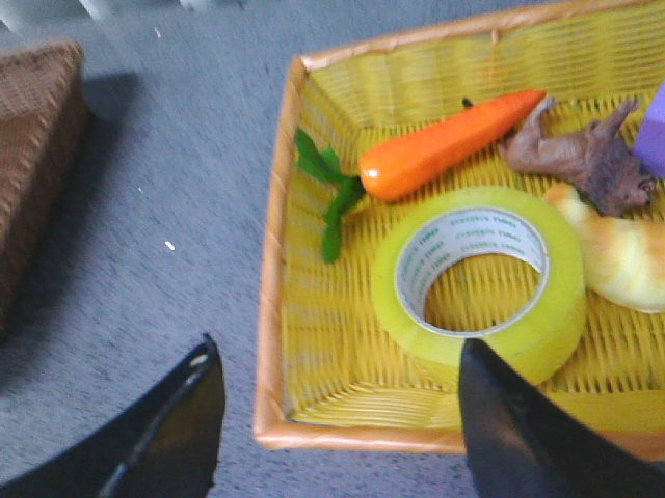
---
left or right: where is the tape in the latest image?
right
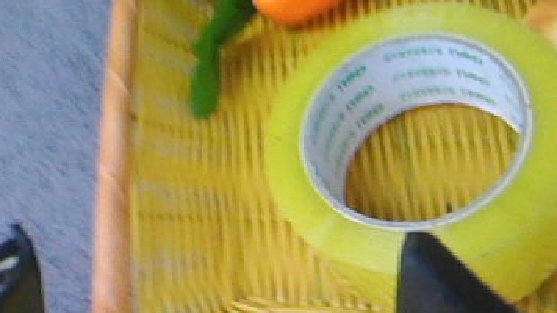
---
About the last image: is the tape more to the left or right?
right
